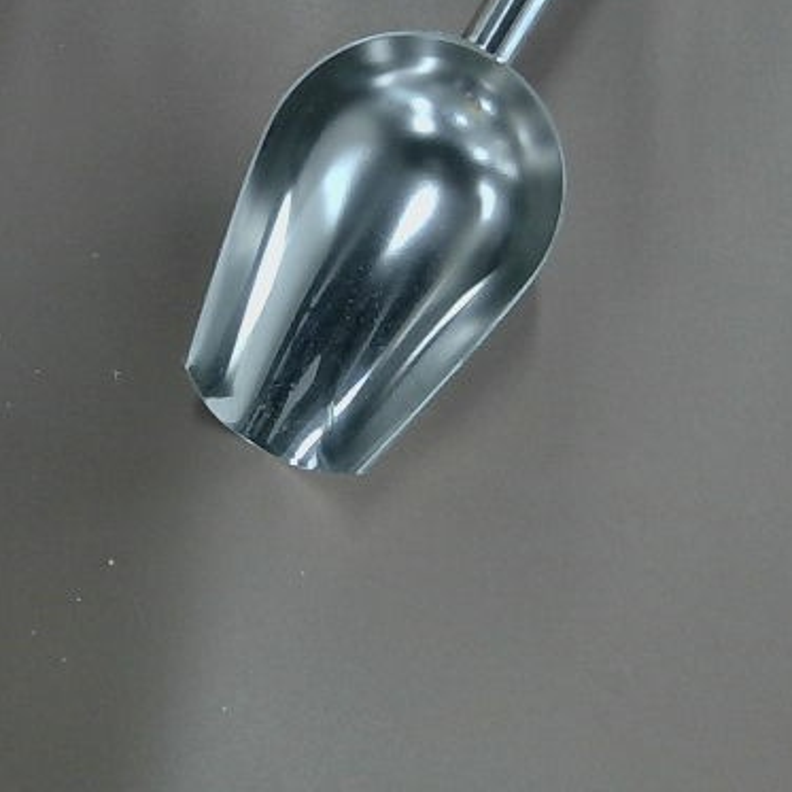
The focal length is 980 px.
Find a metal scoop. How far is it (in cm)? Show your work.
Pixel: (396, 217)
Edge pixels: (327, 58), (563, 175)
Span in pixels = sqrt((563 - 327)**2 + (175 - 58)**2) = 263 px
True span ~ 8.1 cm
Depth = focal length * true span / span in pixels = 980 * 8.1 / 263 = 30.2 cm
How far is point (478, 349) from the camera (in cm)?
33.6
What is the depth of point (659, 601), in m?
0.33
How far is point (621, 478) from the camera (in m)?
0.33
